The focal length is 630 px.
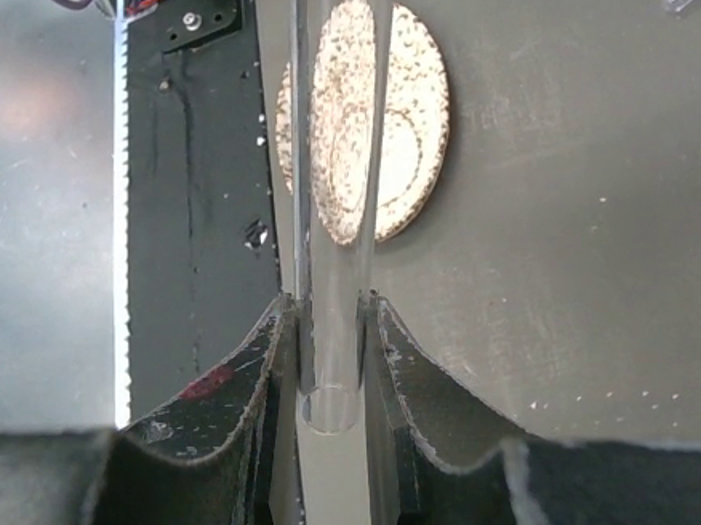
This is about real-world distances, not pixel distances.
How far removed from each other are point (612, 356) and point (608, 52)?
16.6 centimetres

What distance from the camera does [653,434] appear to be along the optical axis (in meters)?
0.294

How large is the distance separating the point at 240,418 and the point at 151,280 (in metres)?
0.367

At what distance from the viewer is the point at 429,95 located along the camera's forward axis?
0.371m

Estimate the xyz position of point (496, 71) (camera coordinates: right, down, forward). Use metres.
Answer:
(0.087, -0.113, 0.365)

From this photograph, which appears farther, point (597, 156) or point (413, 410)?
point (597, 156)

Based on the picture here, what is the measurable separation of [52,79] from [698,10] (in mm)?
480

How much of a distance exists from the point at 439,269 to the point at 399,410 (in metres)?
0.273

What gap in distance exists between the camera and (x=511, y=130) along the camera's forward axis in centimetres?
35.4

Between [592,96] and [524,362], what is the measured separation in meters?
0.150

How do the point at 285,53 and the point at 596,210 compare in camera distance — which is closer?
the point at 596,210

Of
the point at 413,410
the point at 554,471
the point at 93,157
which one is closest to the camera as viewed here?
the point at 554,471

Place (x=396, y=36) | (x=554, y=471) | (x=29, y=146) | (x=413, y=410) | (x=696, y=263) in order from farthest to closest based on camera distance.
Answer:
(x=29, y=146) > (x=396, y=36) > (x=696, y=263) > (x=413, y=410) > (x=554, y=471)

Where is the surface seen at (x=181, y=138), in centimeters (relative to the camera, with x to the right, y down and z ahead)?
(-12.1, -8.9, 44.6)

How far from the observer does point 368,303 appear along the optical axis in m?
0.137

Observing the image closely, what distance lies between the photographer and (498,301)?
1.103 ft

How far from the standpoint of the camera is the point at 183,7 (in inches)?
18.45

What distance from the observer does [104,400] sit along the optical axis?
0.420 meters

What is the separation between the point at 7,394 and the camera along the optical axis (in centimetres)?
45.6

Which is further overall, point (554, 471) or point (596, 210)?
point (596, 210)

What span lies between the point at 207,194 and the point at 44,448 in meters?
0.404

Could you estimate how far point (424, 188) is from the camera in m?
0.350

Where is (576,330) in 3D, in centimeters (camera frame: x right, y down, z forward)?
(11.4, 3.4, 31.8)
